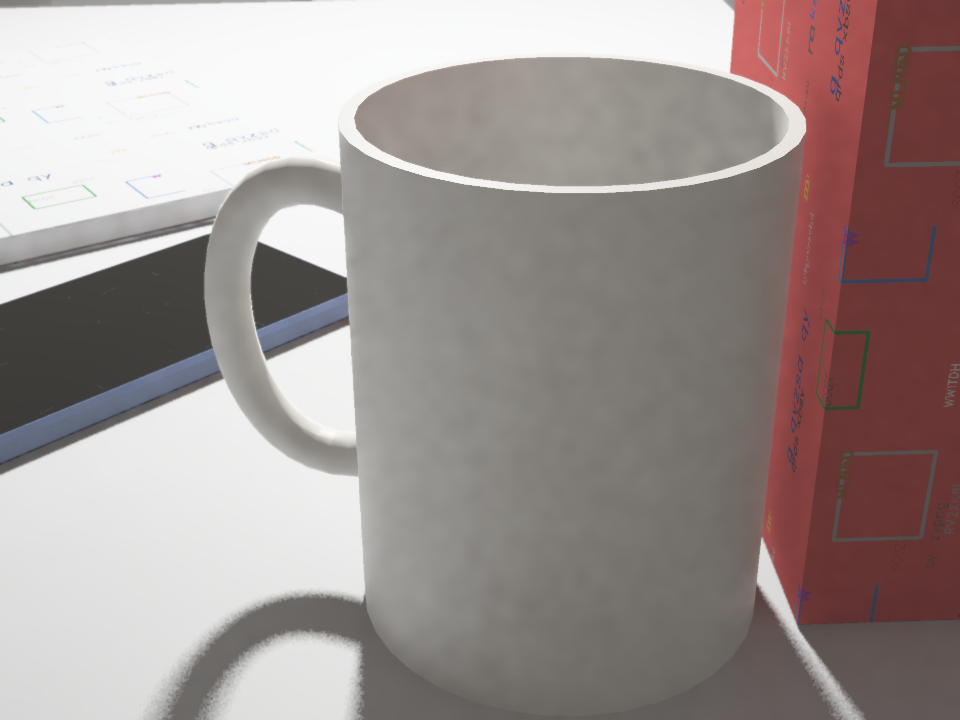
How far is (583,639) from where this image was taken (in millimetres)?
251

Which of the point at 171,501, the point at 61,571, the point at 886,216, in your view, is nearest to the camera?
the point at 886,216

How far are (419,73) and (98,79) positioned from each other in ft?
1.29

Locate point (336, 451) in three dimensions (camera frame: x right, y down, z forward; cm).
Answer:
(-3.2, 2.0, 29.4)

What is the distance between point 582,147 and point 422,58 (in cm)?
42.3

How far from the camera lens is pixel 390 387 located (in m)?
0.24

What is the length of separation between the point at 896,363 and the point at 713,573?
0.05m

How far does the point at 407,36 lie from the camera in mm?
738

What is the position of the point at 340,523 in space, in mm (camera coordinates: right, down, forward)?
(-33, 39, 318)

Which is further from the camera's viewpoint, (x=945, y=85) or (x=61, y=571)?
(x=61, y=571)

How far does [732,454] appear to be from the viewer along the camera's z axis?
24.5cm

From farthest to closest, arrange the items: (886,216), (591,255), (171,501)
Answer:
(171,501) → (886,216) → (591,255)

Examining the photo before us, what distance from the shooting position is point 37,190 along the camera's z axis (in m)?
0.49

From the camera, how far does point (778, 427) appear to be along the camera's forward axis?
11.56 inches

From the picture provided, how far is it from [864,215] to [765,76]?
69 mm

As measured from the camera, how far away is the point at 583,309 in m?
0.22

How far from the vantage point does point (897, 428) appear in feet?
0.86

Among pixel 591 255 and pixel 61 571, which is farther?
pixel 61 571

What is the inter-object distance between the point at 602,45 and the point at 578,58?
1.474ft

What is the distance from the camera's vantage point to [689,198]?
0.21 metres

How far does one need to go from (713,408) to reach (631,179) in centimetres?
7.4

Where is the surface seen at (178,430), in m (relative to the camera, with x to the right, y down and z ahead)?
(-0.081, 0.019, 0.358)
